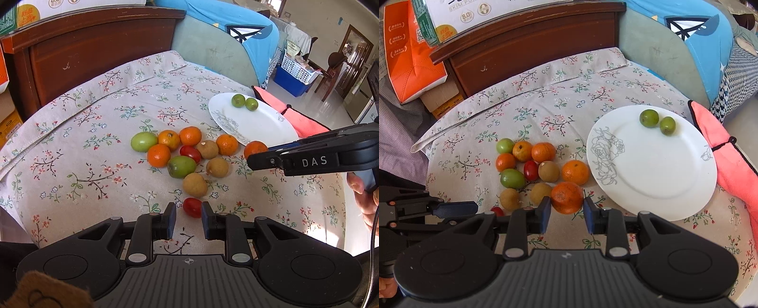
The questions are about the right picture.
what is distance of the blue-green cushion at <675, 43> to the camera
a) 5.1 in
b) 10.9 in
b)
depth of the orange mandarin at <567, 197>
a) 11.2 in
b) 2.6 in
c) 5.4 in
c)
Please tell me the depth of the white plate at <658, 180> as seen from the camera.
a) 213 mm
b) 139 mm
a)
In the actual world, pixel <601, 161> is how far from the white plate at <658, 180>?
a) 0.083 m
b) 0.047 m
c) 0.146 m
a)
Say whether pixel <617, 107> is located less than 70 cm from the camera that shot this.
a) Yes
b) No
a)
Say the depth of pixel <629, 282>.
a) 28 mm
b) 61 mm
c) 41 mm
c)
